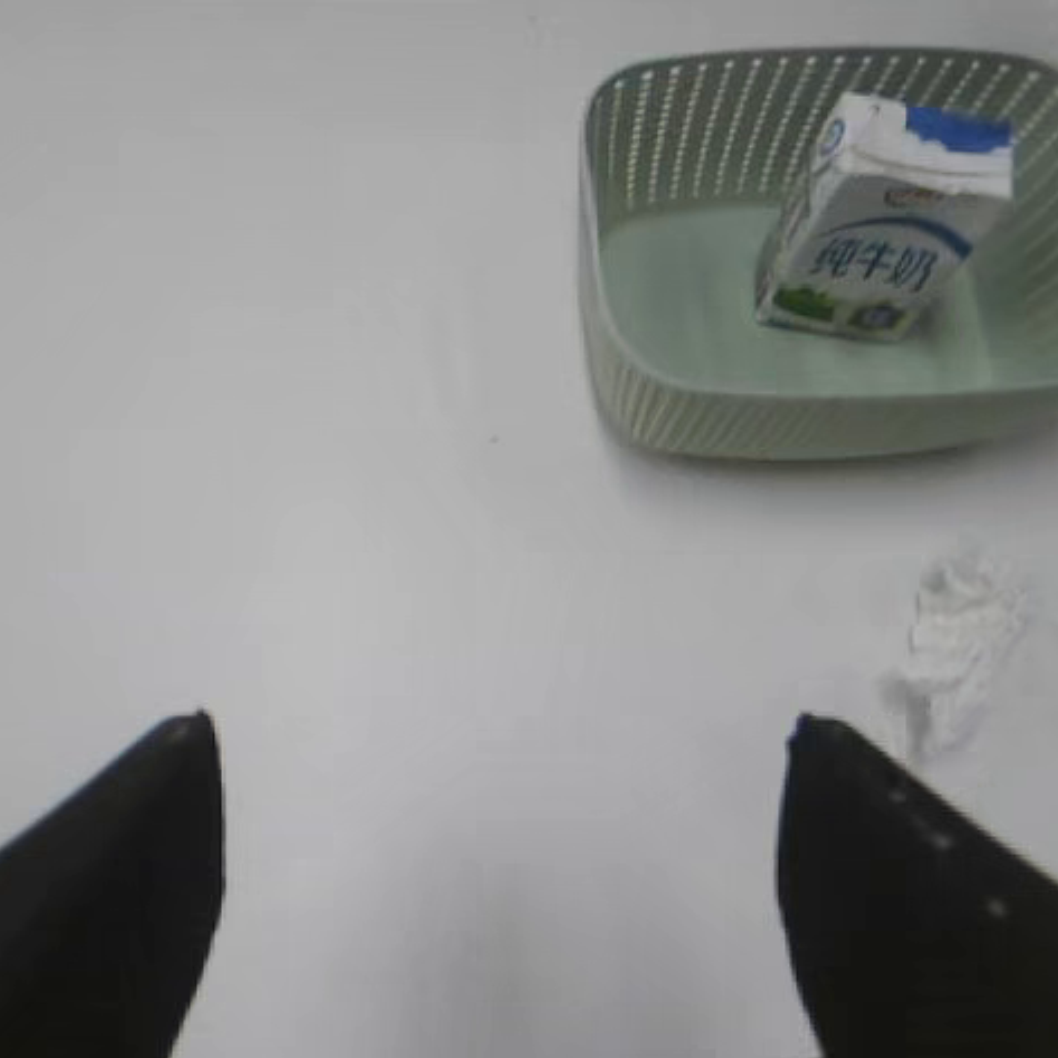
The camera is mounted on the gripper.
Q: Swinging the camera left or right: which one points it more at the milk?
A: Right
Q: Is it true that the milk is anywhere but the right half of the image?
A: No
